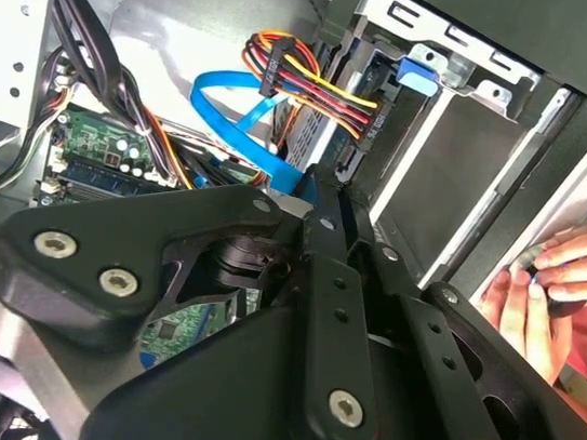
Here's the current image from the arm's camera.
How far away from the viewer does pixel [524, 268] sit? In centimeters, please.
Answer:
43.2
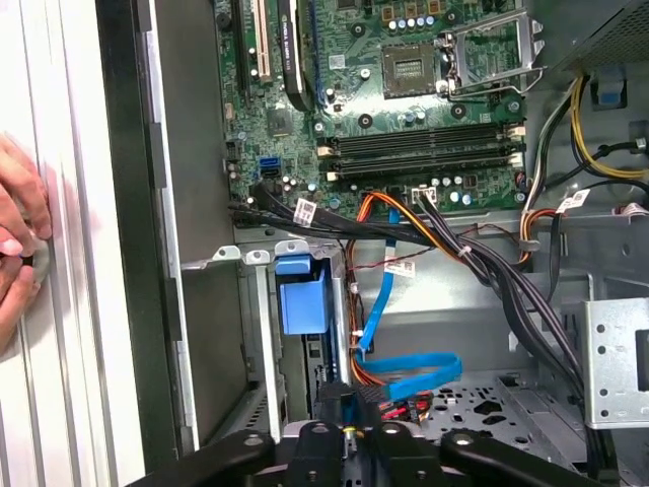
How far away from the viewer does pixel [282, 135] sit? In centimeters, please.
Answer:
34.3
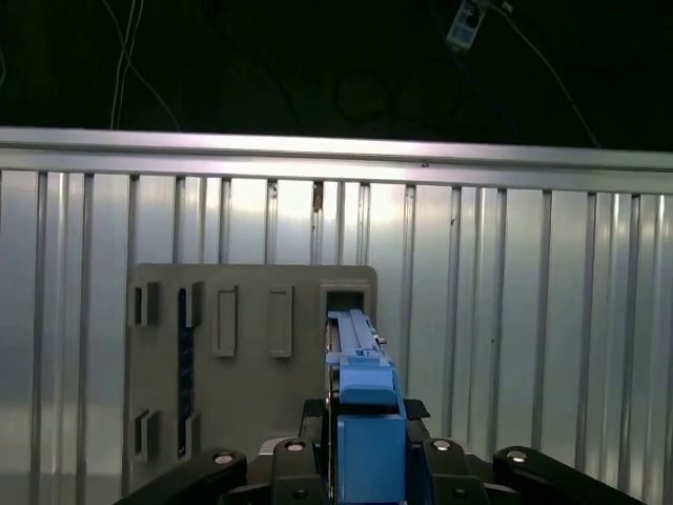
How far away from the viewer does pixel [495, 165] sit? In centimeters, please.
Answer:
36.2
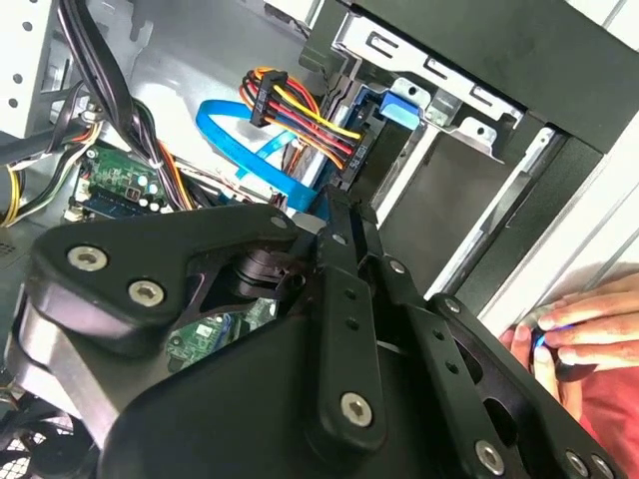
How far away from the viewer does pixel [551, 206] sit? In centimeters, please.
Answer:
17.2
